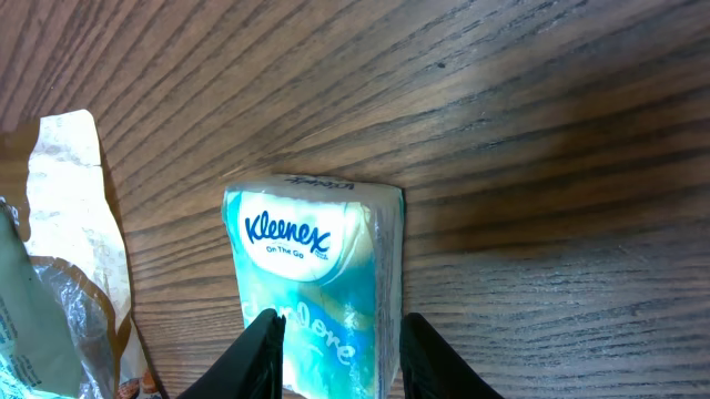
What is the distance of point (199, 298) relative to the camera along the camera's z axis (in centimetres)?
17.8

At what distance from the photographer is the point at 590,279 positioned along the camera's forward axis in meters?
0.096

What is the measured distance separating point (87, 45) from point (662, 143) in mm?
211

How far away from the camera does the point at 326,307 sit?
0.333 feet

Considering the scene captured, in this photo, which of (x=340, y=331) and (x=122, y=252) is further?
(x=122, y=252)

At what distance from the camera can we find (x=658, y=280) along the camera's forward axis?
8.9 cm

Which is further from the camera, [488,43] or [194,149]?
[194,149]

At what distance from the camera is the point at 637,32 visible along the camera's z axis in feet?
0.254

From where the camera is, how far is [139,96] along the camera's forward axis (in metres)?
0.153

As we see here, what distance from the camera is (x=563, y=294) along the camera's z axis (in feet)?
0.329

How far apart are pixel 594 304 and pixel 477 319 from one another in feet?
0.107

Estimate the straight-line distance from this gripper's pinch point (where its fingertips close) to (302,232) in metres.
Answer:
0.029

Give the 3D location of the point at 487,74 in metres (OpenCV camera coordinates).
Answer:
(0.035, -0.032, 0.093)

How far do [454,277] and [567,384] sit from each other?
1.79 inches

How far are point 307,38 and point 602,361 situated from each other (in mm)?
129

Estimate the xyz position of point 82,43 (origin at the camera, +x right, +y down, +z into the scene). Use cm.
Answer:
(-12.1, -6.9, 16.0)

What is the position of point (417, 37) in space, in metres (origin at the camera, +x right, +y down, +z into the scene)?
(0.018, -0.044, 0.097)

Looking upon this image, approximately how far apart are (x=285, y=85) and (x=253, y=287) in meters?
0.067

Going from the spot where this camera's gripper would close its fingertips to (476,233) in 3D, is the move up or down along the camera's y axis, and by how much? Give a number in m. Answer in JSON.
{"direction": "up", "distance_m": 0.024}

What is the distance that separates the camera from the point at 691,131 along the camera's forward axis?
0.257ft

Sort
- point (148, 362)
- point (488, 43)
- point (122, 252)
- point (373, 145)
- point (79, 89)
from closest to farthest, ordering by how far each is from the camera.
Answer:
point (488, 43)
point (373, 145)
point (79, 89)
point (122, 252)
point (148, 362)

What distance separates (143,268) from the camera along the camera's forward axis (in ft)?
0.630

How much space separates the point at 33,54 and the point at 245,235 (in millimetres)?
167

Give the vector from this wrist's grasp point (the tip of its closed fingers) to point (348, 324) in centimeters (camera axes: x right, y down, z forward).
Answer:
(-0.1, 0.0, 0.5)

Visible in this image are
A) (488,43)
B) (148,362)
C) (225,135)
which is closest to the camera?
(488,43)

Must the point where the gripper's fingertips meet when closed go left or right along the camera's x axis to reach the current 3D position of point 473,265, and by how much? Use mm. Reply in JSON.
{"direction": "right", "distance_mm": 37}

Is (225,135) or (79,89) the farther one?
(79,89)
